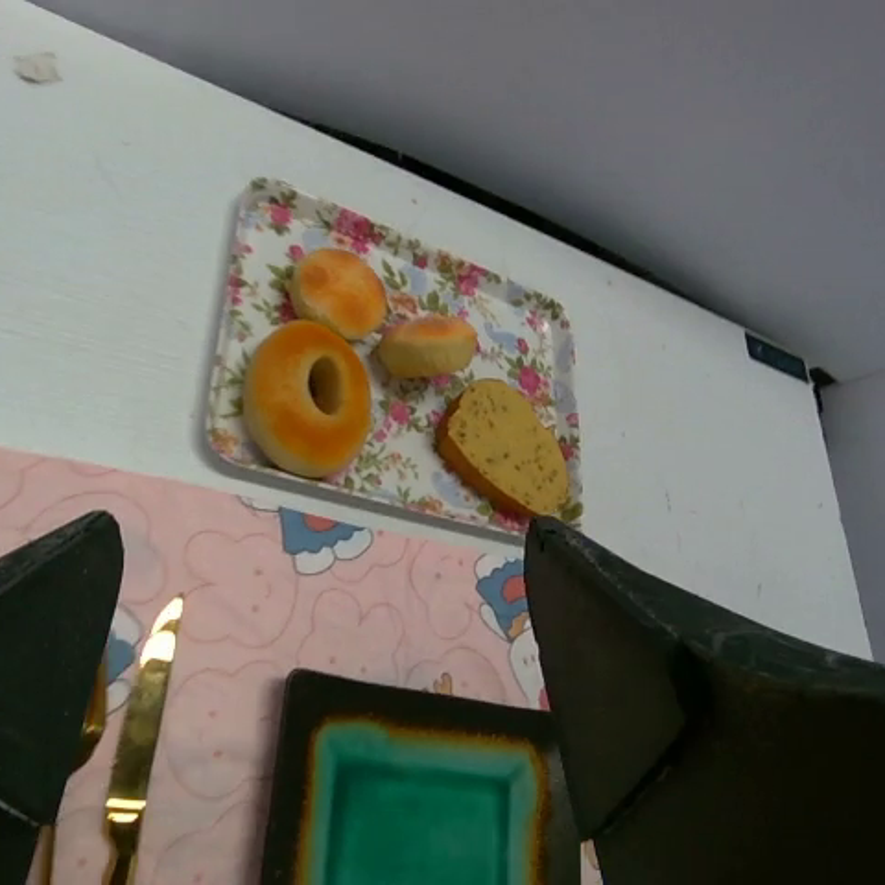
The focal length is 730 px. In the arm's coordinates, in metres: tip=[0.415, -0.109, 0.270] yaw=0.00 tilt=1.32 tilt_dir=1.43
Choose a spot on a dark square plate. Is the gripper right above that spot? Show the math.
Dark square plate: at (415, 788)
Going straight down, the gripper lands at: (75, 658)
Offset right in the image ≈ 0.194 m
Offset up in the image ≈ -0.061 m
Image right, in the arm's axes = (cos(yaw), sin(yaw)) = (cos(0.00), sin(0.00)) = (1.000, 0.000)
Image up, in the arm's axes = (-sin(yaw), cos(yaw)) = (0.000, 1.000)
Move = offset right × image right + offset up × image up = 0.194 × (1.000, 0.000) + (-0.061) × (0.000, 1.000) = (0.194, -0.061) m
New position = tip + move = (0.415, -0.109) + (0.194, -0.061) = (0.609, -0.170) m
Distance to move = √(0.194² + (-0.061)²) = 0.203 m
Lined up (within 0.02 m)? 0.203 ≥ 0.02, so no
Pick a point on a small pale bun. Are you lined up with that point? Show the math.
Small pale bun: at (430, 345)
Going straight down, the gripper lands at: (75, 658)
Offset right in the image ≈ 0.175 m
Offset up in the image ≈ 0.196 m
Image right, in the arm's axes = (cos(yaw), sin(yaw)) = (cos(0.00), sin(0.00)) = (1.000, 0.000)
Image up, in the arm's axes = (-sin(yaw), cos(yaw)) = (0.000, 1.000)
Move = offset right × image right + offset up × image up = 0.175 × (1.000, 0.000) + 0.196 × (0.000, 1.000) = (0.175, 0.196) m
New position = tip + move = (0.415, -0.109) + (0.175, 0.196) = (0.590, 0.087) m
Distance to move = √(0.175² + 0.196²) = 0.263 m
Lined up (within 0.02 m)? 0.263 ≥ 0.02, so no
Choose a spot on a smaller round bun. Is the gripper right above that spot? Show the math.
Smaller round bun: at (336, 294)
Going straight down, the gripper lands at: (75, 658)
Offset right in the image ≈ 0.118 m
Offset up in the image ≈ 0.228 m
Image right, in the arm's axes = (cos(yaw), sin(yaw)) = (cos(0.00), sin(0.00)) = (1.000, 0.000)
Image up, in the arm's axes = (-sin(yaw), cos(yaw)) = (0.000, 1.000)
Move = offset right × image right + offset up × image up = 0.118 × (1.000, 0.000) + 0.228 × (0.000, 1.000) = (0.118, 0.228) m
New position = tip + move = (0.415, -0.109) + (0.118, 0.228) = (0.533, 0.119) m
Distance to move = √(0.118² + 0.228²) = 0.257 m
Lined up (within 0.02 m)? 0.257 ≥ 0.02, so no
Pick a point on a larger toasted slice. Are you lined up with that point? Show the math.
Larger toasted slice: at (493, 437)
Going straight down, the gripper lands at: (75, 658)
Offset right in the image ≈ 0.249 m
Offset up in the image ≈ 0.161 m
Image right, in the arm's axes = (cos(yaw), sin(yaw)) = (cos(0.00), sin(0.00)) = (1.000, 0.000)
Image up, in the arm's axes = (-sin(yaw), cos(yaw)) = (0.000, 1.000)
Move = offset right × image right + offset up × image up = 0.249 × (1.000, 0.000) + 0.161 × (0.000, 1.000) = (0.249, 0.161) m
New position = tip + move = (0.415, -0.109) + (0.249, 0.161) = (0.664, 0.052) m
Distance to move = √(0.249² + 0.161²) = 0.297 m
Lined up (within 0.02 m)? 0.297 ≥ 0.02, so no
